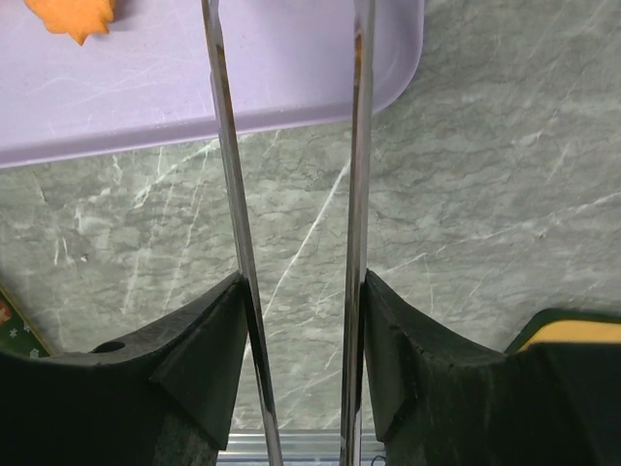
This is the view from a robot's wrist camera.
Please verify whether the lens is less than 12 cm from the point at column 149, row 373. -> yes
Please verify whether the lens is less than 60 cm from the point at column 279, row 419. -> yes
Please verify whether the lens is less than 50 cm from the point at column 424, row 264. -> yes
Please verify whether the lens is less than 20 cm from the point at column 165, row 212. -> no
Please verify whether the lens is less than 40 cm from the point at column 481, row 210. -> yes
